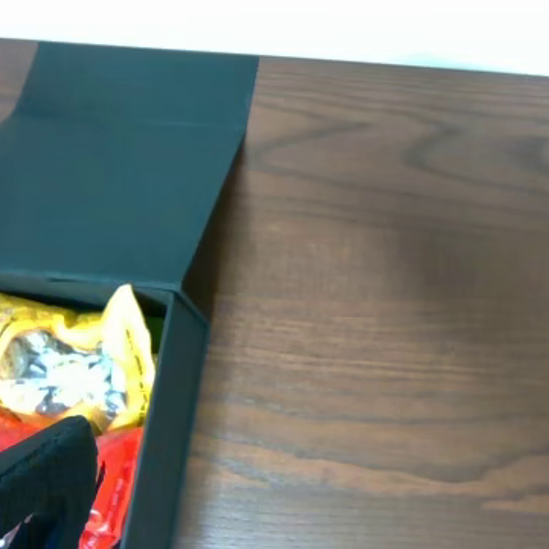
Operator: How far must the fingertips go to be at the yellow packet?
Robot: approximately 25.9 centimetres
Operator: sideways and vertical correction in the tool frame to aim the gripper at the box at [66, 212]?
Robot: left 17.3 centimetres / down 2.7 centimetres
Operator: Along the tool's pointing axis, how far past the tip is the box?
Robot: approximately 23.7 centimetres
